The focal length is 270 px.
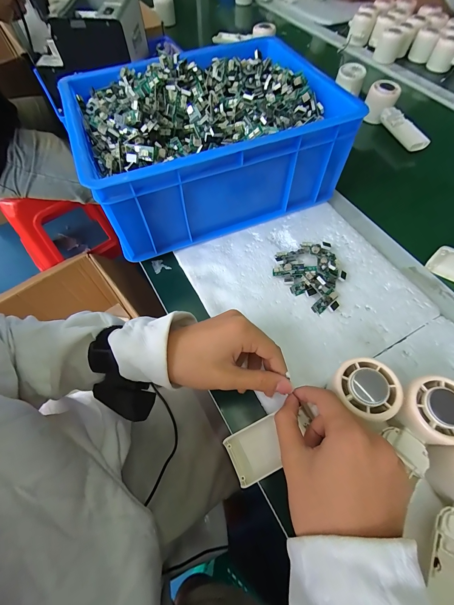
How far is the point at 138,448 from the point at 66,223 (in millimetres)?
1309

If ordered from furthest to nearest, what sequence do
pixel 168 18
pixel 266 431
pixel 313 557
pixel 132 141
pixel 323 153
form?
pixel 168 18, pixel 323 153, pixel 132 141, pixel 266 431, pixel 313 557

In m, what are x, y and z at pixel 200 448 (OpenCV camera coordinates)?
(-0.039, 0.212, 0.397)

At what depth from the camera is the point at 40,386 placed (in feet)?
0.926

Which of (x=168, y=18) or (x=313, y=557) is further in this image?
(x=168, y=18)

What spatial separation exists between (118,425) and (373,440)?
31.6 cm

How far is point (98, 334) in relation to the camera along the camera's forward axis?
270 mm

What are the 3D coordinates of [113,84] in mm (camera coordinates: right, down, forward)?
(-159, -305, 381)

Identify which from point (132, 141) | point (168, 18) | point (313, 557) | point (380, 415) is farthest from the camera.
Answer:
point (168, 18)

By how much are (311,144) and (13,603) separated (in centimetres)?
48.4

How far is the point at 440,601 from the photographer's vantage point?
0.683ft

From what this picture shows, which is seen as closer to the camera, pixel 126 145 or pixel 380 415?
pixel 380 415

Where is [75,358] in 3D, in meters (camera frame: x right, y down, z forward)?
(-0.155, 0.057, 0.279)

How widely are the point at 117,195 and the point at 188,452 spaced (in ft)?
1.150

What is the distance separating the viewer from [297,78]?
348 mm

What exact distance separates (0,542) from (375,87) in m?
0.801

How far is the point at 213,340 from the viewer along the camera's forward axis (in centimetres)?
24.3

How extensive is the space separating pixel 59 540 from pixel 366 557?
0.775 feet

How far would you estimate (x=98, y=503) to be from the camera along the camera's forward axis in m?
0.267

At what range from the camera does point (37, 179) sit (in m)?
0.755

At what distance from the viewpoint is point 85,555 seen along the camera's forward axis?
9.30 inches

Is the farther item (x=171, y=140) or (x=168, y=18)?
(x=168, y=18)

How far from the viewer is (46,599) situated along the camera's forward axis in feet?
0.663
